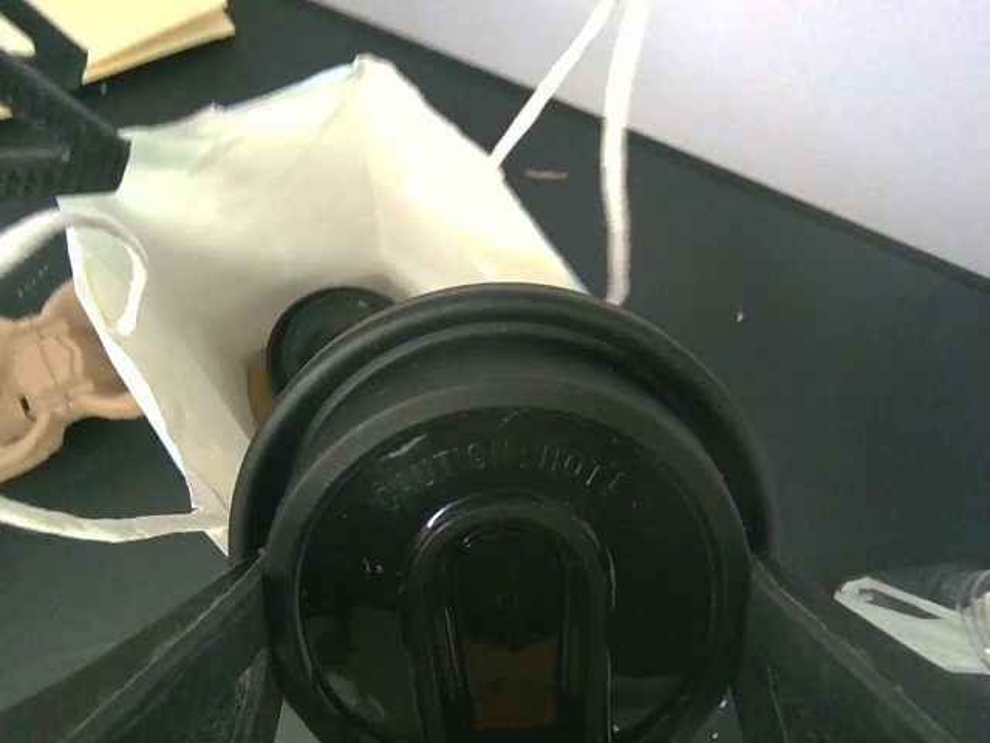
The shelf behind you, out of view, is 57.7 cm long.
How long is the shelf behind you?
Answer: The shelf behind me is 57.7 cm long.
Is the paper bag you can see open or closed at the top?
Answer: The paper bag is open at the top.
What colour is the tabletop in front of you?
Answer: Very dark, nearly black
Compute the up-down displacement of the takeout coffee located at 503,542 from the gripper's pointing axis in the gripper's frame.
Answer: Up: 1.1 centimetres.
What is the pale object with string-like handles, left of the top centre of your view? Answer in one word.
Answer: Bag
